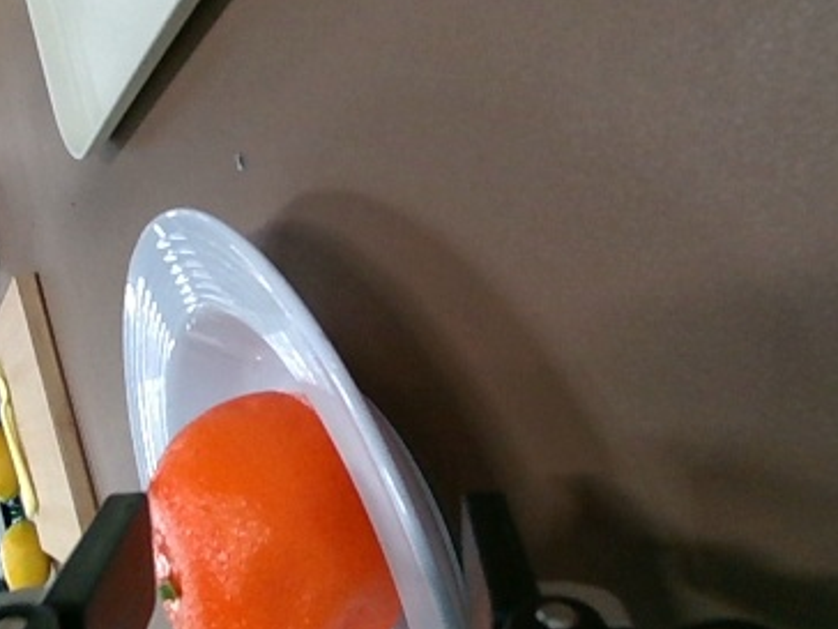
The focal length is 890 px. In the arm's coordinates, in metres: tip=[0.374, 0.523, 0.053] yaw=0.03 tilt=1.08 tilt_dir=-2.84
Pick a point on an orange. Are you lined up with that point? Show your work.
Orange: pixel (279, 600)
Where the gripper would land if it went straight down: (372, 505)
Offset right in the image ≈ -0.015 m
Offset up in the image ≈ -0.030 m
Image right, in the arm's axes = (cos(yaw), sin(yaw)) = (cos(0.03), sin(0.03)) = (1.000, 0.030)
Image up, in the arm's axes = (-sin(yaw), cos(yaw)) = (-0.030, 1.000)
Move = offset right · image right + offset up · image up = -0.015 · (1.000, 0.030) + (-0.030) · (-0.030, 1.000) = (-0.014, -0.030) m
New position = tip + move = (0.374, 0.523) + (-0.014, -0.030) = (0.360, 0.493) m
Distance to move = √((-0.014)² + (-0.030)²) = 0.033 m
Lined up (within 0.02 m)? 0.033 ≥ 0.02, so no
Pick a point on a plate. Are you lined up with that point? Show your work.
Plate: pixel (203, 358)
Where the gripper would land if it went straight down: (372, 505)
Offset right in the image ≈ -0.122 m
Offset up in the image ≈ -0.031 m (measured parallel to the ground, though from here the point appears above the landing spot)
Image right, in the arm's axes = (cos(yaw), sin(yaw)) = (cos(0.03), sin(0.03)) = (1.000, 0.030)
Image up, in the arm's axes = (-sin(yaw), cos(yaw)) = (-0.030, 1.000)
Move = offset right · image right + offset up · image up = -0.122 · (1.000, 0.030) + (-0.031) · (-0.030, 1.000) = (-0.121, -0.035) m
New position = tip + move = (0.374, 0.523) + (-0.121, -0.035) = (0.253, 0.488) m
Distance to move = √((-0.121)² + (-0.035)²) = 0.126 m
Lined up (within 0.02 m)? 0.126 ≥ 0.02, so no
